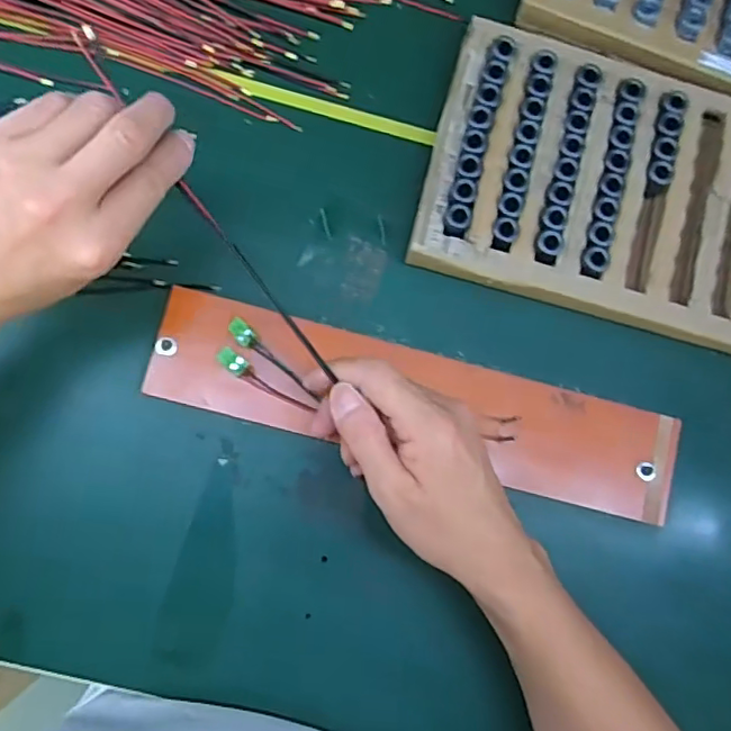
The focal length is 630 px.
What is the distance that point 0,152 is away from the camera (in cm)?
28.4

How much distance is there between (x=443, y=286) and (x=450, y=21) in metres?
0.194

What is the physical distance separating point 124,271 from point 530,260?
265mm

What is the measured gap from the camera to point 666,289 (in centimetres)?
42.4

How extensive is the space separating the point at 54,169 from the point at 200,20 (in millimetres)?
215

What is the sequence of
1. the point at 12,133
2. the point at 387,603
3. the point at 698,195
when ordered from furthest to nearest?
the point at 698,195 → the point at 387,603 → the point at 12,133

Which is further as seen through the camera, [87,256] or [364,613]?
[364,613]

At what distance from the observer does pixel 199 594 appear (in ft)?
1.281

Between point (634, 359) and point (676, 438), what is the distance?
0.059m

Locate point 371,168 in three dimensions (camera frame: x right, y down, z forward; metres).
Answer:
(0.004, -0.136, 0.438)

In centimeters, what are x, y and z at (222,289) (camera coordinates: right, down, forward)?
(-9.5, -5.0, 41.8)

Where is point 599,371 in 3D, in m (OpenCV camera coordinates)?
(0.162, 0.004, 0.437)

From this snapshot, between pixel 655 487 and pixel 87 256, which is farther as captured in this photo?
pixel 655 487

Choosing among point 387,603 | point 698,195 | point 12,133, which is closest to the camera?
point 12,133

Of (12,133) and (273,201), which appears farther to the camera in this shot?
(273,201)

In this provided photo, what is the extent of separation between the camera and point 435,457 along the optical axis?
32.7 cm

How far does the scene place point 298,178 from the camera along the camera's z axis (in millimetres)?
438

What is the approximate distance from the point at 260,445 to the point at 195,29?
0.287 metres

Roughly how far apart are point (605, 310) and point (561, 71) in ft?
0.544

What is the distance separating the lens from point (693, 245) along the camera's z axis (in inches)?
17.31

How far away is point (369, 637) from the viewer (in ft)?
1.292

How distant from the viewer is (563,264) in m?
0.418

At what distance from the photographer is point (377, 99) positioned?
1.454 feet
